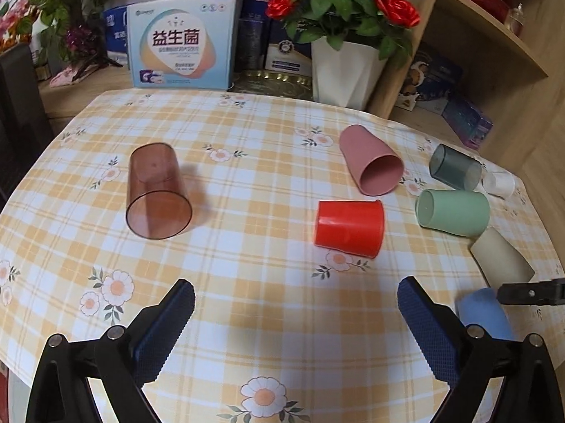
A curtain drawn across the picture starting from the right side would cover which first, the red cup at <351, 228> or the mint cup at <460, 213>?
The mint cup
If a tool must reach the red cup at <351, 228> from the side facing the small white cup at <499, 184>, is that left or right, from the camera's view?
Right
Towing the small white cup at <499, 184> and the red cup at <351, 228> away from the lens together, is the small white cup at <499, 184> the trailing one?
No
